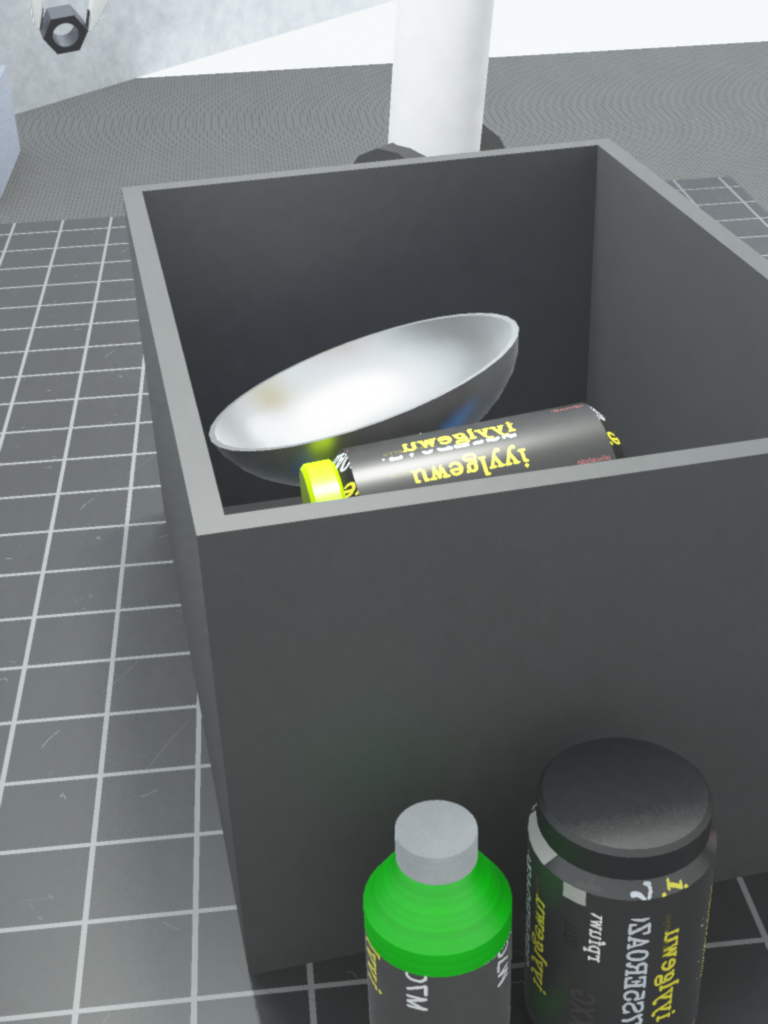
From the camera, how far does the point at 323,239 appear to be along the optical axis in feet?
2.813

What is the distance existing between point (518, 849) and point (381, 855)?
0.060 meters

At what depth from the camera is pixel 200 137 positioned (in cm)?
427.9

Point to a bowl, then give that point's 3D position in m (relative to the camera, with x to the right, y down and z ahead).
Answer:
(370, 393), at (-0.008, -0.066, 0.789)

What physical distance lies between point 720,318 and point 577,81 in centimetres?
421.1

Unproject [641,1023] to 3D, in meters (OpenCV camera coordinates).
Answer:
(0.098, 0.194, 0.537)

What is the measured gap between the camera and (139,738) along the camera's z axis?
0.739 m

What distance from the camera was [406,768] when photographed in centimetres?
56.4

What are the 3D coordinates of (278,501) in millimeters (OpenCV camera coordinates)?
(-70, -7, 938)

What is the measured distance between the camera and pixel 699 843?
0.507 meters

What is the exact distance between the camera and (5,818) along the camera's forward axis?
69.0 cm

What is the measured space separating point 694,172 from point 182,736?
3.395 metres

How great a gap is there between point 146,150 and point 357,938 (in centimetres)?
385.0

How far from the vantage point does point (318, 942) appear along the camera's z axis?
1.973ft

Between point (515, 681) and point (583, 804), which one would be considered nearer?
point (583, 804)

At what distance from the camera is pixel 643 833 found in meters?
0.503

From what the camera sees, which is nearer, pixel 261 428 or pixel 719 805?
pixel 719 805
